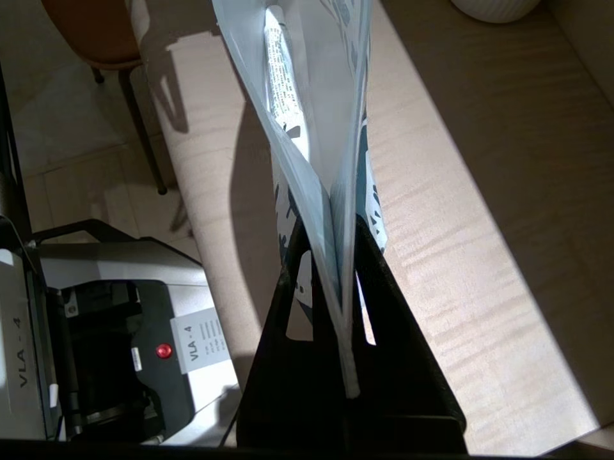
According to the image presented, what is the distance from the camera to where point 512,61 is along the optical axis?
0.364 meters

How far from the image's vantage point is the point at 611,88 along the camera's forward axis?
0.352m

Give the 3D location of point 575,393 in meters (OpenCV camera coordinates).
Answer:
(0.181, 0.111, 0.280)

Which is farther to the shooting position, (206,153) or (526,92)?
(526,92)

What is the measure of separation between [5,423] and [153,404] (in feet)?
1.693

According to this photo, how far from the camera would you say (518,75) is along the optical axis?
14.17 inches

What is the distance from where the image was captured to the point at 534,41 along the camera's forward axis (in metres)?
0.373

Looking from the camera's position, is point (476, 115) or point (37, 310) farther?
point (37, 310)

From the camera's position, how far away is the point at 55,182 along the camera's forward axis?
114.2 cm

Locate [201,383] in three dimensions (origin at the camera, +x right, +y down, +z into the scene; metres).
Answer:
(-0.195, 0.284, 0.752)

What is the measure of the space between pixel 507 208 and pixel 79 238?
0.827m

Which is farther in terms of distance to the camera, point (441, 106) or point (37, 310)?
point (37, 310)

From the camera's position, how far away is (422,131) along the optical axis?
332 millimetres

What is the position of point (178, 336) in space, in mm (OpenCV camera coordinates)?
(-245, 202, 772)

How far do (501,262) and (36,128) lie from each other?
1347mm

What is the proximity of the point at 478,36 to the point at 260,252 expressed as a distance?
0.277m

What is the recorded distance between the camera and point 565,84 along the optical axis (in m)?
0.361

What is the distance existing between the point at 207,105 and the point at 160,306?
1.874 ft

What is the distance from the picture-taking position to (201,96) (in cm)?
32.6

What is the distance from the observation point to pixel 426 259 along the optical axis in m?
0.300

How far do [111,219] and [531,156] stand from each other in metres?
1.060

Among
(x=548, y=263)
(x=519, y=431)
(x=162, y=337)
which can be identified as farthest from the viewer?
(x=162, y=337)

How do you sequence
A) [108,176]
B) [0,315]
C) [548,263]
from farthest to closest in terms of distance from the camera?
1. [108,176]
2. [0,315]
3. [548,263]
